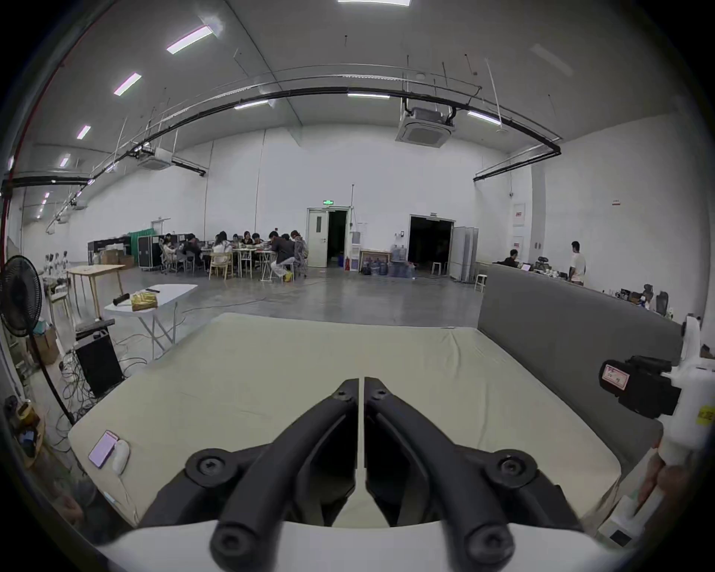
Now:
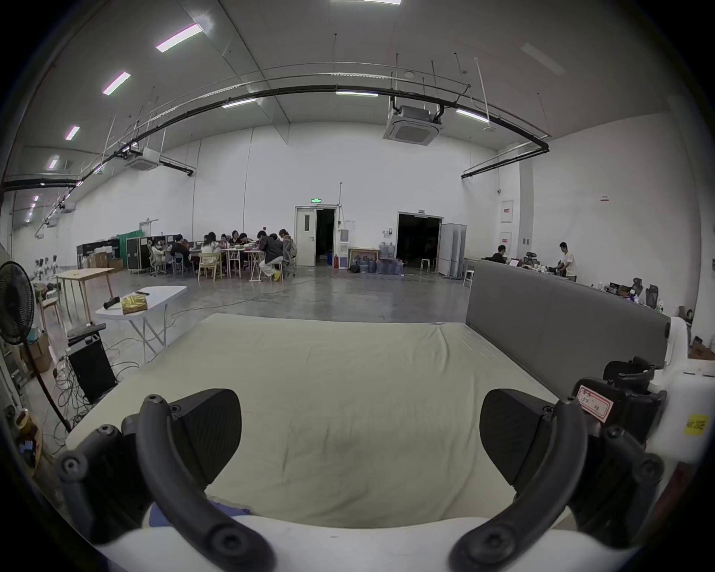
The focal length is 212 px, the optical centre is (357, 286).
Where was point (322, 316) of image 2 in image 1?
[333, 318]
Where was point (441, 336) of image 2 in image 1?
[452, 341]
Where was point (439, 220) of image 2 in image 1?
[451, 223]
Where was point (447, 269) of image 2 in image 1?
[458, 273]
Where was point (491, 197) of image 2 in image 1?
[503, 201]
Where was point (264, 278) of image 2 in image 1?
[275, 278]
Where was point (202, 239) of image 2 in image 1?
[213, 238]
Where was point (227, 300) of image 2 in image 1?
[238, 300]
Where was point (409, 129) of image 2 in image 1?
[421, 131]
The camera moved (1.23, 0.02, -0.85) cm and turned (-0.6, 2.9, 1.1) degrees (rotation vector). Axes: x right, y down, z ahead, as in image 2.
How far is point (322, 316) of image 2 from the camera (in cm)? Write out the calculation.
Same point in image 1: (333, 318)
Lens distortion: small
With the camera's turn undone = (333, 318) rotated by (0.6, -2.9, -1.1) degrees = (323, 317)
Parallax in x = 323 - 322 = 1 px, too small to triangulate
Depth by eye: about 295.0 cm
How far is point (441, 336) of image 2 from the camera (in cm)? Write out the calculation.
Same point in image 1: (452, 341)
Lens distortion: too large to triangulate
Depth by eye: about 129.4 cm
